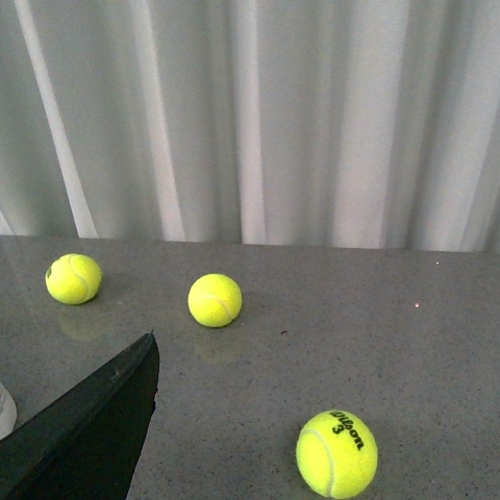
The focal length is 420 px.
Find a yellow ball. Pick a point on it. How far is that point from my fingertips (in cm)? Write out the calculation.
Where the fingertips would meet: at (323, 348), depth ~ 10.0 cm
Yellow ball: at (335, 450), depth ~ 32.2 cm
Ahead = object depth - fingertip depth = 32.2 - 10.0 = 22.2 cm
Right of the fingertips ~ 2.7 cm
Down from the fingertips ~ 13.0 cm
Distance = sqrt(ahead**2 + right**2 + down**2) = sqrt(22.2**2 + 2.7**2 + 13.0**2) = 25.9 cm
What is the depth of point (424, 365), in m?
0.485
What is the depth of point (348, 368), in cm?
47.8
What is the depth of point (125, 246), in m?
0.720
